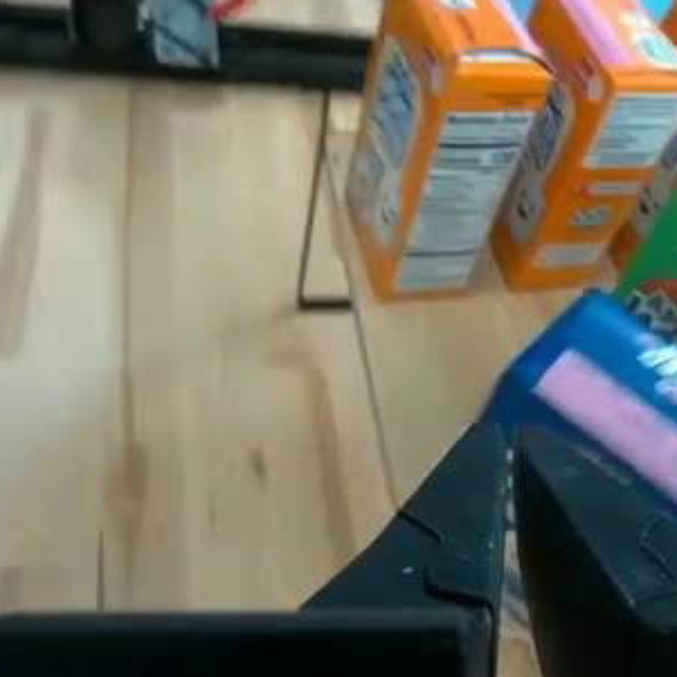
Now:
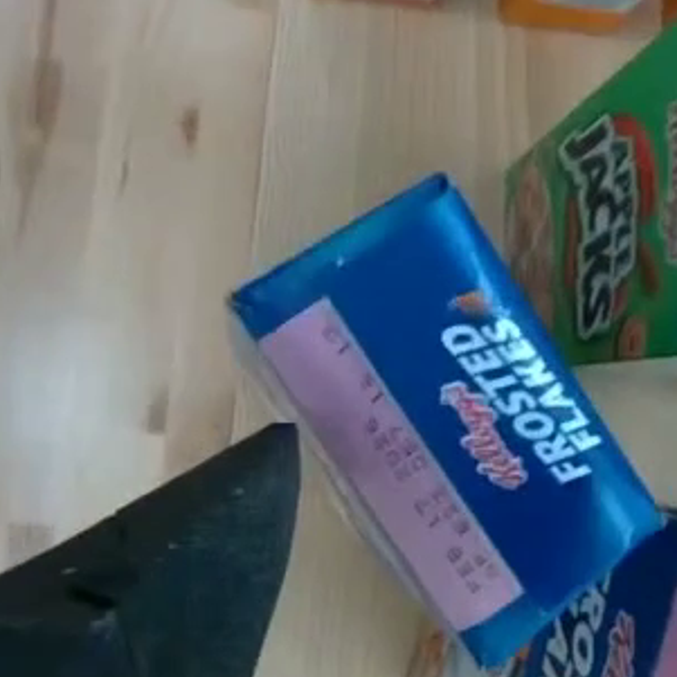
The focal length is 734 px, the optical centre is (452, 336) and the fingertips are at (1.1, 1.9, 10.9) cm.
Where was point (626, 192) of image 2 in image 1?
[674, 320]
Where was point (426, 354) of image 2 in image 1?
[637, 369]
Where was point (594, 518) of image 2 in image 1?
out of view
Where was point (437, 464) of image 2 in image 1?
[676, 428]
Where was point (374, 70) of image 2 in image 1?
[438, 341]
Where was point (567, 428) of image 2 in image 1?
out of view
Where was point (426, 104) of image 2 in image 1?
[481, 355]
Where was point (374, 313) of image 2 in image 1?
[599, 351]
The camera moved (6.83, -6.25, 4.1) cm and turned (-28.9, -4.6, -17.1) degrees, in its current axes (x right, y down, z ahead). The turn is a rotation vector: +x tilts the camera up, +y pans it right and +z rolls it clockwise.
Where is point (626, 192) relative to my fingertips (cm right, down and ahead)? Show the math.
Match in image 1: (674, 320)
Lens distortion: small
Without the rotation = (674, 320) rotated by (28.9, 4.6, 17.1) degrees = (829, 3)
Parallax in x = 829 − 626 = 203 px
Pixels from centre = 829 − 452 = 377 px
Depth = (focal length × move right − pixels from centre × move ahead) / parallax = (734 × 6.83 − 377 × 4.1) / 203 = (5013.22 − 1545.7) / 203 = 3467.52 / 203 = 17.1 cm
Right of the camera = (x − centre x) × depth / focal length = (626 − 452) × 17.1 / 734 = 4.1 cm
Down from the camera = (y − centre y) × depth / focal length = (192 − 336) × 17.1 / 734 = -3.4 cm
From the fingertips = (right, down, depth) − fingertips = (4.1, -3.4, 17.1) − (1.1, 1.9, 10.9) = (3.0, -5.3, 6.2) cm
Between the fingers? no
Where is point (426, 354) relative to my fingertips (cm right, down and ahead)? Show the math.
Match in image 1: (637, 369)
Lens distortion: small
Without the rotation = (637, 369) rotated by (28.9, 4.6, 17.1) degrees = (762, 48)
Parallax in x = 762 − 426 = 336 px
Pixels from centre = 762 − 452 = 310 px
Depth = (focal length × move right − pixels from centre × move ahead) / parallax = (734 × 6.83 − 310 × 4.1) / 336 = (5013.22 − 1271) / 336 = 3742.22 / 336 = 11.1 cm
Right of the camera = (x − centre x) × depth / focal length = (426 − 452) × 11.1 / 734 = -0.4 cm
Down from the camera = (y − centre y) × depth / focal length = (354 − 336) × 11.1 / 734 = 0.3 cm
From the fingertips = (right, down, depth) − fingertips = (-0.4, 0.3, 11.1) − (1.1, 1.9, 10.9) = (-1.5, -1.6, 0.2) cm
Between the fingers? maybe
